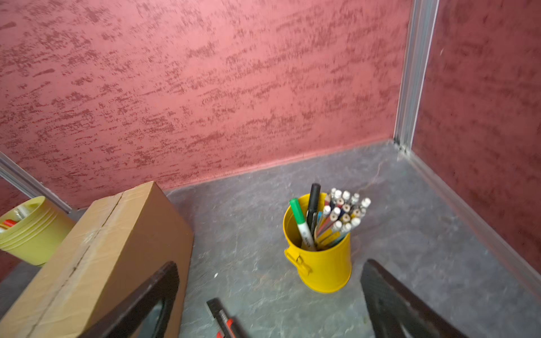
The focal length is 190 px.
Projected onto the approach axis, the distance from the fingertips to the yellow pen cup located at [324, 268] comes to 10.5 cm.
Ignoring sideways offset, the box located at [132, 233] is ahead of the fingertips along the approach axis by 14.8 cm.
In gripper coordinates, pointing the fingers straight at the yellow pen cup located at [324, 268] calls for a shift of 7.8 cm right and 14.2 cm down.
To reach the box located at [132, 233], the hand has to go left.
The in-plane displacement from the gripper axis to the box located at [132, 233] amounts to 19.6 cm left and 12.4 cm down.
